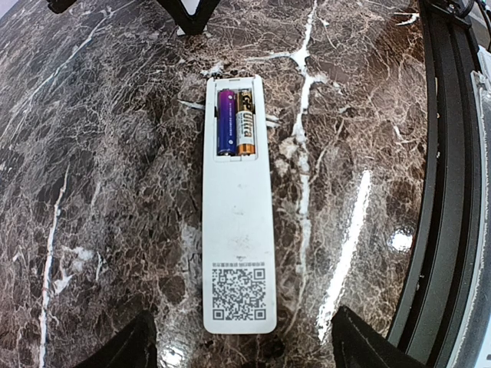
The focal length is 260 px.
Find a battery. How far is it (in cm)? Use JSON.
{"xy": [246, 145], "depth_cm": 14.2}
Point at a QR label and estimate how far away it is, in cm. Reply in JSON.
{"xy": [239, 287], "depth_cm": 11.7}
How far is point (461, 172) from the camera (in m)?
0.149
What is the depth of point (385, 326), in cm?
12.3
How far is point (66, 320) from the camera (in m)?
0.134
